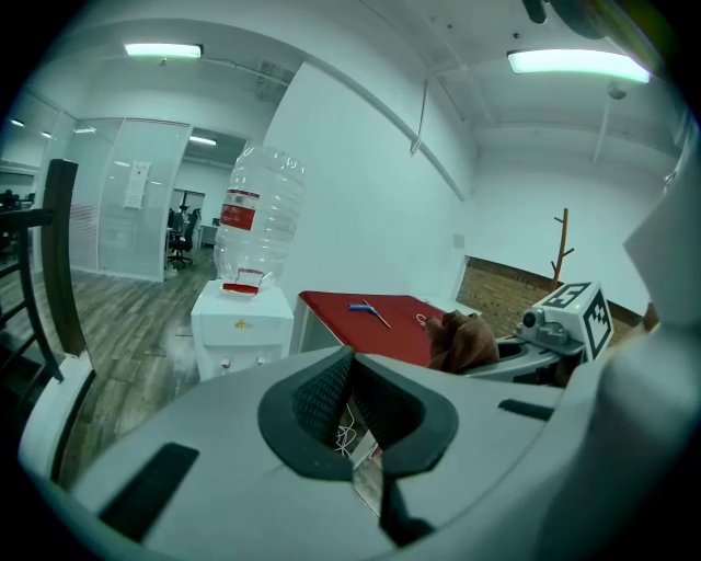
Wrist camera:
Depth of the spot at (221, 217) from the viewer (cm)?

38.6 cm

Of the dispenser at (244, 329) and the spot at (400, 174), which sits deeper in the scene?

the spot at (400, 174)

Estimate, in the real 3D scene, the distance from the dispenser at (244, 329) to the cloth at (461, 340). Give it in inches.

19.6 in

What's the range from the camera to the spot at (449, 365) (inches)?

5.0 in

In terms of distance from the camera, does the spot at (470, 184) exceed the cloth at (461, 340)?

yes

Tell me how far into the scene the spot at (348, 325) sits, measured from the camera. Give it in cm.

72.3 cm

